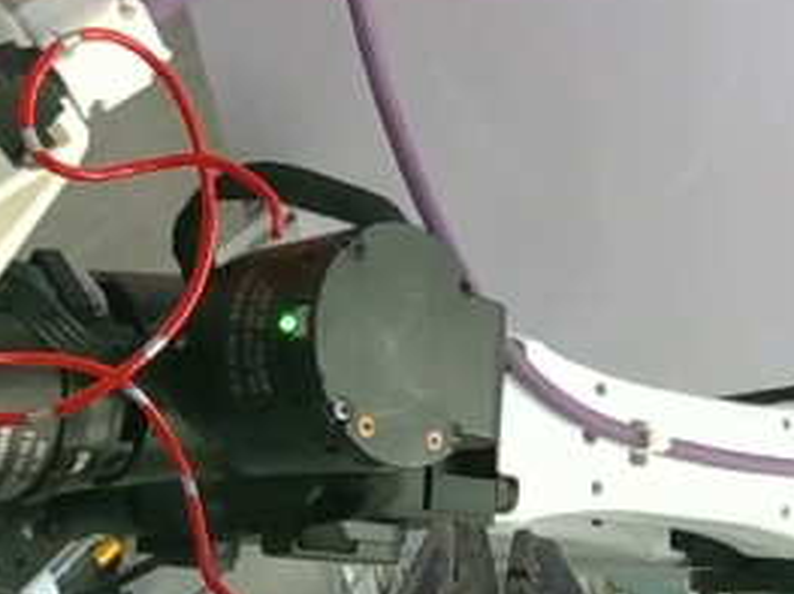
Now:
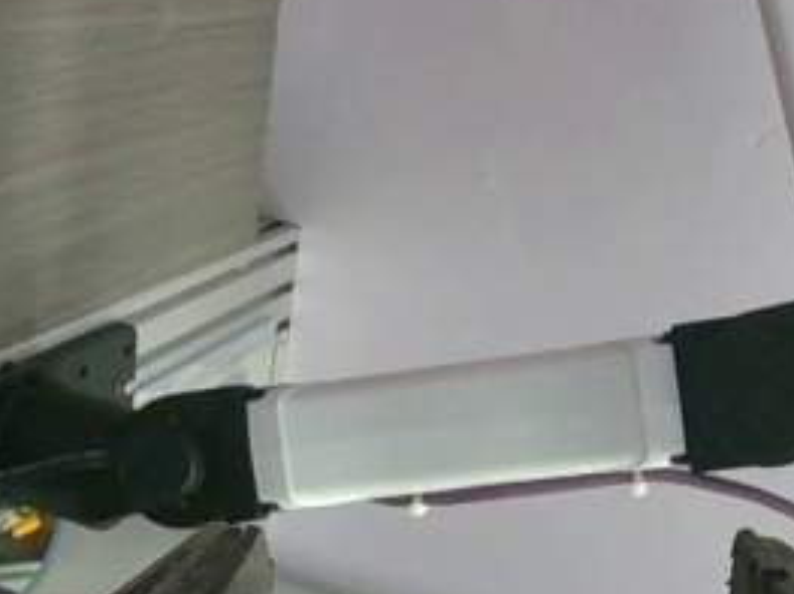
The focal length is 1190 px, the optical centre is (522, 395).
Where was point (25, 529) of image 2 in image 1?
[108, 554]
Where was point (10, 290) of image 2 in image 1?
hidden
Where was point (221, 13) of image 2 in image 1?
hidden
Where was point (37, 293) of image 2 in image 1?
hidden
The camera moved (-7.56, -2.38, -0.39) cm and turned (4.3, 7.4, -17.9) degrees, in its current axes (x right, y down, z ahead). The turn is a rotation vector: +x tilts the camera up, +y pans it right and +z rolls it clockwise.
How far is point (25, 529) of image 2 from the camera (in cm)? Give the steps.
Same point in image 1: (108, 554)
Lens distortion: small
Corrected for the turn = (108, 554) rotated by (-4.3, -7.4, 17.9) degrees = (-122, 487)
Shift in x = -122 - 25 = -147 px
Pixels from centre = -122 - 522 = -644 px
Depth = (focal length * move right - pixels from centre * move ahead) / shift = (1190 * (-7.56) - (-644) * (-0.39)) / (-147) = (-8996.4 - 251.16) / (-147) = -9247.56 / (-147) = 62.9 cm
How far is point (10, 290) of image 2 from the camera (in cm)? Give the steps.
Same point in image 1: hidden, so can't triangulate
Depth ~ 56.8 cm
